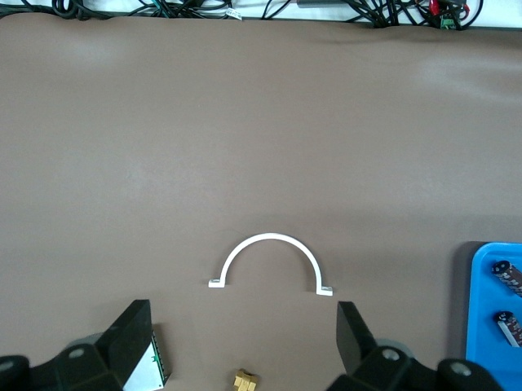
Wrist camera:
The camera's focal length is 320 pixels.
How far must I push the gripper forward so the fingertips line up with the white curved clamp near (216, 283)? A rough figure will do. approx. 33 centimetres
Is the white curved clamp near (216, 283) leftward or rightward of the gripper? left
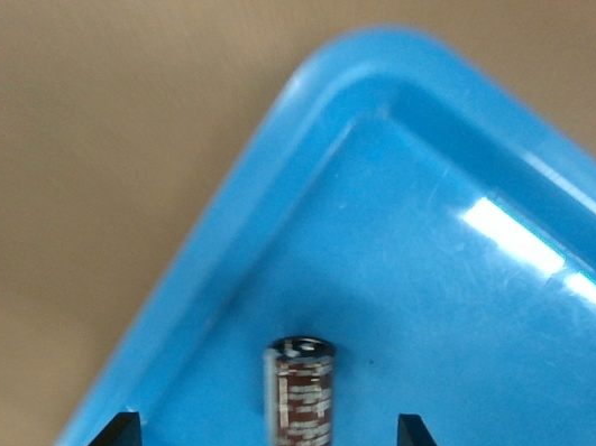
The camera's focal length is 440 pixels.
How far must I push the gripper forward so the fingertips line up with the capacitor near (299, 361)? A rough figure will do. approx. 1 centimetre
Is the capacitor near (299, 361) leftward or rightward of the gripper? right
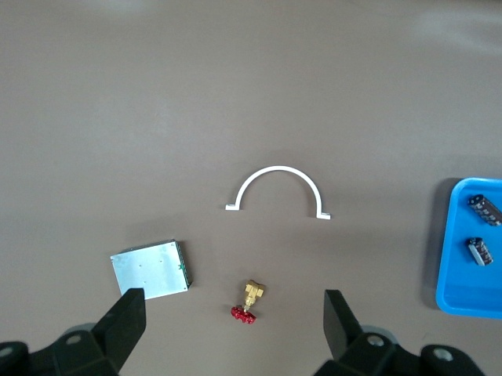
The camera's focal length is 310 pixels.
How far must I push the gripper forward so the fingertips line up with the white curved clamp near (232, 207)? A rough figure will do. approx. 41 centimetres
Is the white curved clamp near (232, 207) leftward or rightward of the gripper? left
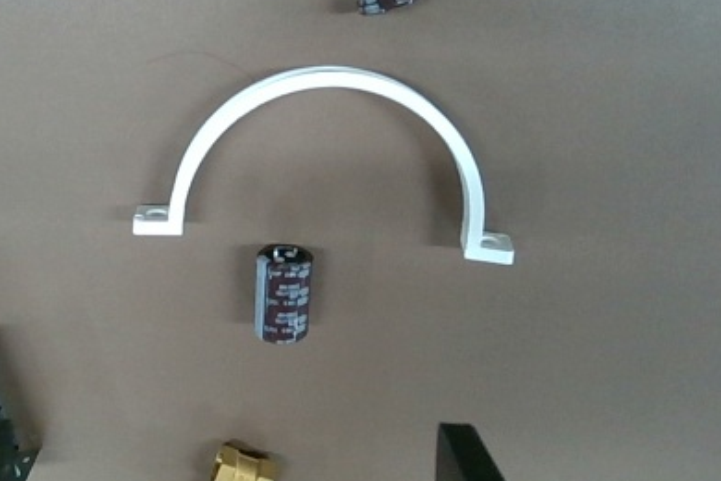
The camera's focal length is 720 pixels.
How far must I push the gripper forward so the fingertips line up with the white curved clamp near (156, 219)? A rough figure will do. approx. 21 centimetres
Is the electrolytic capacitor near (283, 265) leftward or rightward of the gripper? right
